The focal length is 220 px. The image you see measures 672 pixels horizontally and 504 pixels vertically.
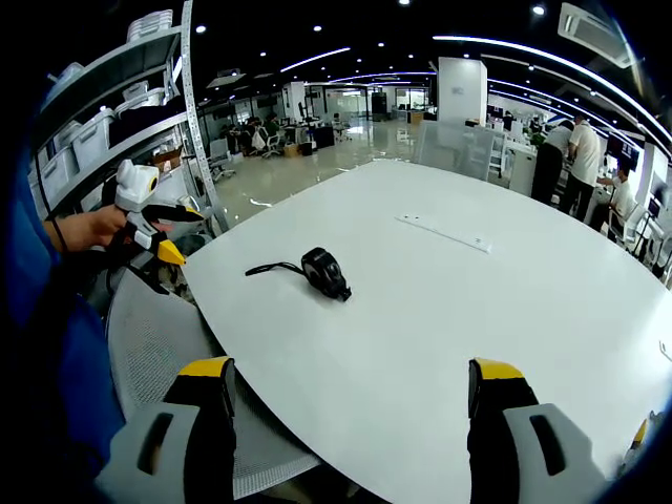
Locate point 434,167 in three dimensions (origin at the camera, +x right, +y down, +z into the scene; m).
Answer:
(0.480, -0.483, 1.068)

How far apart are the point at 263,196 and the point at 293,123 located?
2959 mm

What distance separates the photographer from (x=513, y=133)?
3124mm

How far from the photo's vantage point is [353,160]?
12.161 feet

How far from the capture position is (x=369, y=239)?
58.2 centimetres

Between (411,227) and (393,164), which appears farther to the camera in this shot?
(393,164)

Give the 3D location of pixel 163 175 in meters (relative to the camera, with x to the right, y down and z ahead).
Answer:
(-1.037, -0.464, 0.895)

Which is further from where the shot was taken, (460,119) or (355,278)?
(460,119)

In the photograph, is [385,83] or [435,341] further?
[385,83]

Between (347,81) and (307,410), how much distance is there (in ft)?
22.932

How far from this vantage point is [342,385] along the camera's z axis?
298 mm

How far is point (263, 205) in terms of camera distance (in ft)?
8.776

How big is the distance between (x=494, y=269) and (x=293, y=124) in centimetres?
540.4

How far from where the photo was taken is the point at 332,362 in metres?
0.331

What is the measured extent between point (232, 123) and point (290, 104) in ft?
5.526

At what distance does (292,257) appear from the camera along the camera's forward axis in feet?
1.806

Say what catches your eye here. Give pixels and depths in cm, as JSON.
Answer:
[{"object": "tape measure", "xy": [327, 271], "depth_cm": 41.1}]

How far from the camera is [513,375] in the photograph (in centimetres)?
7.1
